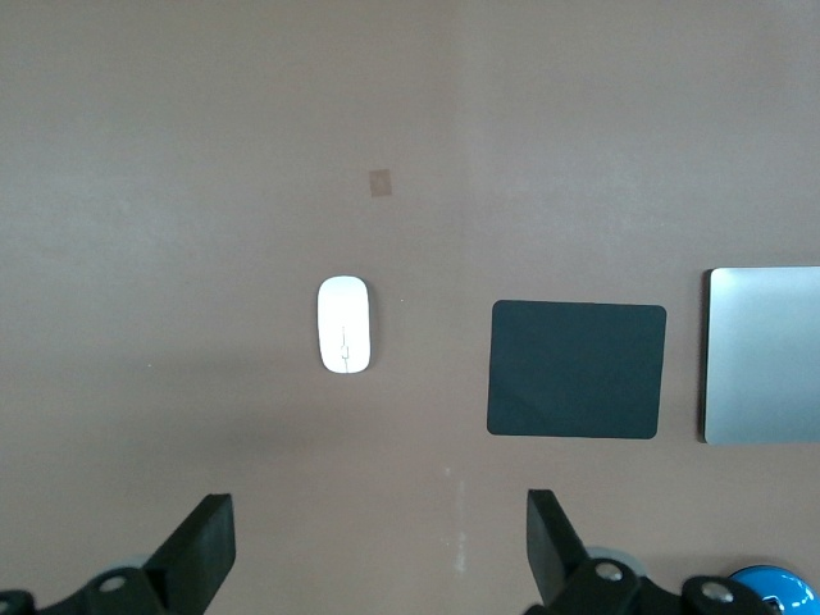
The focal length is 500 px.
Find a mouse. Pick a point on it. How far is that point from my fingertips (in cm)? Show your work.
Where the fingertips would meet: pixel (382, 500), depth ≈ 16.4 cm
Mouse: pixel (342, 310), depth ≈ 57.2 cm
Ahead = object depth - fingertip depth = 57.2 - 16.4 = 40.8 cm
Right of the fingertips ≈ -7.2 cm
Down from the fingertips ≈ -6.5 cm
Distance = sqrt(ahead^2 + right^2 + down^2) = sqrt(40.8^2 + (-7.2)^2 + (-6.5)^2) = 41.9 cm
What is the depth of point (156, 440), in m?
0.59
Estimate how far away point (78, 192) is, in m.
0.57
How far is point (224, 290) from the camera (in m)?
0.58
